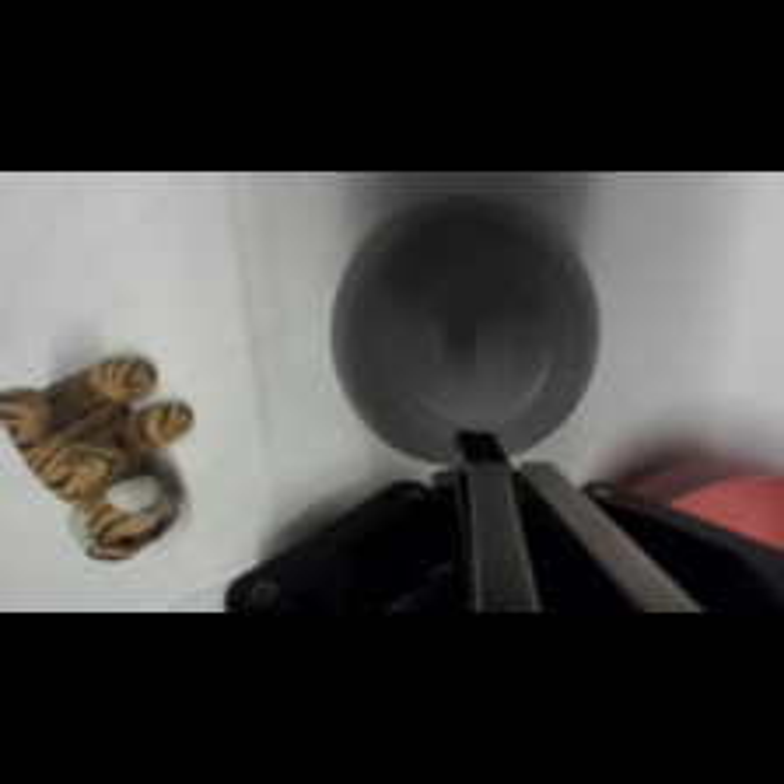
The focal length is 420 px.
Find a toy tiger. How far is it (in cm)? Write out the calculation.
Location: (82, 435)
Edge pixels: (68, 378), (167, 527)
Size in the image = √((167 − 68)² + (527 − 378)²) = 179 px
True size ≈ 11.9 cm
Depth = focal length × true size ÷ size in the image = 420 × 11.9 ÷ 179 = 27.9 cm
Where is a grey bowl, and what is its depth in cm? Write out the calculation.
Location: (453, 313)
Edge pixels: (334, 332), (596, 332)
Size in the image = 596 − 334 = 262 px
True size ≈ 15.0 cm
Depth = focal length × true size ÷ size in the image = 420 × 15.0 ÷ 262 = 24.0 cm
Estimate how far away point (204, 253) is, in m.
0.277
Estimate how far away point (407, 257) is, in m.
0.221
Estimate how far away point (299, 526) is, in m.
0.332
